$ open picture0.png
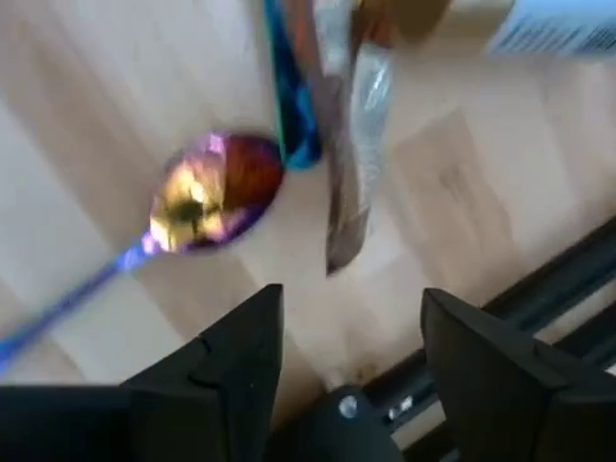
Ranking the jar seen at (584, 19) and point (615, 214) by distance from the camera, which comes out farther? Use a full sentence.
Ranking the jar seen at (584, 19) and point (615, 214) by depth, the farther comes out as point (615, 214).
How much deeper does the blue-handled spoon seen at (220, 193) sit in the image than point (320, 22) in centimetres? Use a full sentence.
Subtracting the depth of point (320, 22) from that of the blue-handled spoon seen at (220, 193) gives 5 cm.
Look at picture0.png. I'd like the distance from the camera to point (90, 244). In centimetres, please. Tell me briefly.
Point (90, 244) lies at roughly 18 cm from the camera.
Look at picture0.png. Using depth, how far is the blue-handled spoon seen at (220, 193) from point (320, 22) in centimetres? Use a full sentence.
The blue-handled spoon seen at (220, 193) and point (320, 22) sit about 8 cm from each other.
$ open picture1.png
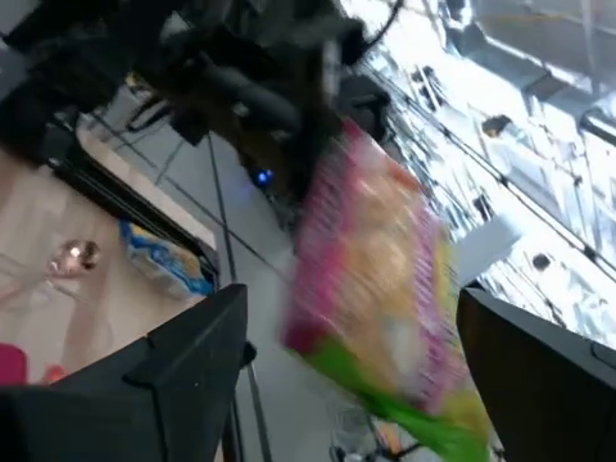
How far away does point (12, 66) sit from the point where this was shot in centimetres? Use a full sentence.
Judging by eye, point (12, 66) is 58 cm from the camera.
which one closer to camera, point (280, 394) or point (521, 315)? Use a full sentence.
Between point (521, 315) and point (280, 394), the nearer to the camera turns out to be point (521, 315).
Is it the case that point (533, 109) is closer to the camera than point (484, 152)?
Yep
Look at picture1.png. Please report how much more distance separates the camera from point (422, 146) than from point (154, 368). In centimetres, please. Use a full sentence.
Measured from the camera, point (422, 146) sits behind point (154, 368) by 488 cm.
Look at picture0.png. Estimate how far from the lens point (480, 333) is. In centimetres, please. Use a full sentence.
From where the picture was taken, point (480, 333) is about 8 cm away.
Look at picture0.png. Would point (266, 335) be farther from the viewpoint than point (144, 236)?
Nope
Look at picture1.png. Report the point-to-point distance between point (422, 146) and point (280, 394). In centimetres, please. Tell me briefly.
The distance separating point (422, 146) and point (280, 394) is roughly 342 cm.
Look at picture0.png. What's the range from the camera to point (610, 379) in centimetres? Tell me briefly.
Along the camera's viewing axis, point (610, 379) is 6 cm out.
